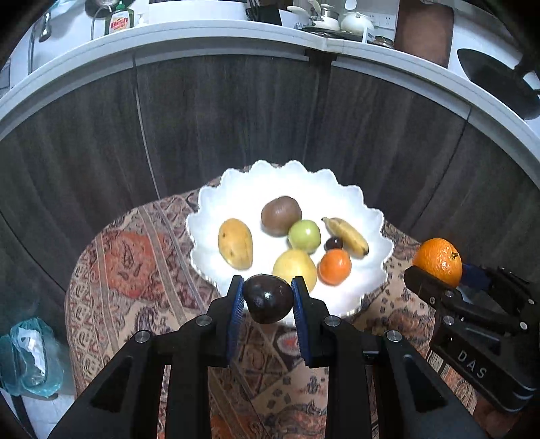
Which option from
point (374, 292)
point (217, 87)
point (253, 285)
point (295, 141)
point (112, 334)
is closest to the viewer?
point (253, 285)

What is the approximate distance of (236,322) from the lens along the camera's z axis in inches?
3.28

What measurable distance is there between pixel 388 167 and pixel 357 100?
6.83 inches

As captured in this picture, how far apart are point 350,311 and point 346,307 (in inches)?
0.70

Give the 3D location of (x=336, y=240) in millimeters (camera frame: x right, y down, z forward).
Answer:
(103, 16, 298)

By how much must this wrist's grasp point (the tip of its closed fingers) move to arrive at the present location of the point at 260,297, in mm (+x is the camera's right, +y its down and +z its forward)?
(-4, 0, -29)

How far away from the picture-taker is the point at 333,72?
391 millimetres

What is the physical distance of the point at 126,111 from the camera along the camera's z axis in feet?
0.855

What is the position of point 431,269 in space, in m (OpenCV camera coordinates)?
(0.118, 0.029, 0.113)

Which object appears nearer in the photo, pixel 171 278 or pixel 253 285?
pixel 253 285

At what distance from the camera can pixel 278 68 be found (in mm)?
370

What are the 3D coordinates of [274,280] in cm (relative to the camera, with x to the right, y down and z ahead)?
(0.4, 2.7, 10.8)

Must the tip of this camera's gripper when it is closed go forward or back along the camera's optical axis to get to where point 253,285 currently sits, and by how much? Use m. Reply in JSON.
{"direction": "back", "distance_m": 0.026}

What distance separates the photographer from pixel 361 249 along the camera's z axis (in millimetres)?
277

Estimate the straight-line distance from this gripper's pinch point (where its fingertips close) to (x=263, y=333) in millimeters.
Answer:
132

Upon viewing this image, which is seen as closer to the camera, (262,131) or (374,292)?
(374,292)

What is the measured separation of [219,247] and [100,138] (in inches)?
12.01

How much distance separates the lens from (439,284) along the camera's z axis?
98 millimetres

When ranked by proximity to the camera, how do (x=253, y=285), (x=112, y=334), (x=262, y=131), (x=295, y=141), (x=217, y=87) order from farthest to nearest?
(x=295, y=141)
(x=262, y=131)
(x=217, y=87)
(x=112, y=334)
(x=253, y=285)

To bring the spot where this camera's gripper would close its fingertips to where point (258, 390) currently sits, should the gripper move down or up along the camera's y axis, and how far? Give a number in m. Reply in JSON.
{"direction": "down", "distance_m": 0.141}

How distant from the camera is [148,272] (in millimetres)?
263

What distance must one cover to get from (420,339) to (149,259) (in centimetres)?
42.6

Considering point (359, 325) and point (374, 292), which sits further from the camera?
point (374, 292)

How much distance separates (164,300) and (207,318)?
207 millimetres

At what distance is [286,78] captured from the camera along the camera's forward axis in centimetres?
40.0

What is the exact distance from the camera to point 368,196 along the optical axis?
481mm

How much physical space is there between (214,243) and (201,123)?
0.265 metres
